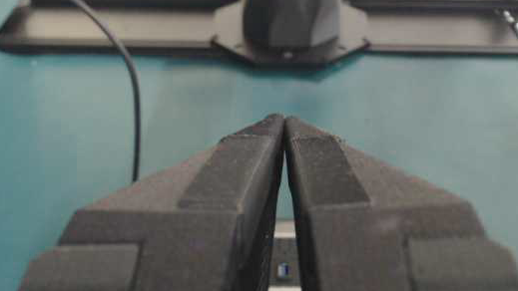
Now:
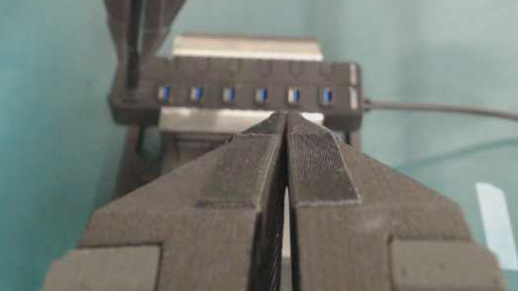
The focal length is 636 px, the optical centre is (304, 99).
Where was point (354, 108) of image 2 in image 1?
hidden
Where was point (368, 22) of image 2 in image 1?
hidden
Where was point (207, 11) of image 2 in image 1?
hidden
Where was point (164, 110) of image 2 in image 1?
hidden
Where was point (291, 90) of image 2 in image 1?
[281, 266]
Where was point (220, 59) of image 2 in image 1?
hidden
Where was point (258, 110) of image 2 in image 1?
hidden
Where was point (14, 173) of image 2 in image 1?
out of view
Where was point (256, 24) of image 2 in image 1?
hidden
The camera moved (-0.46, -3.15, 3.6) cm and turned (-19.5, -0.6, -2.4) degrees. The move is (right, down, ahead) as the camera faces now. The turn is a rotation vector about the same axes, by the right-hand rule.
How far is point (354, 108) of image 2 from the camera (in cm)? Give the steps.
Same point in image 1: hidden, so can't triangulate
Depth: about 40.8 cm
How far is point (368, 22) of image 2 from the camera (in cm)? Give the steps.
Same point in image 1: hidden, so can't triangulate
Depth: about 53.6 cm
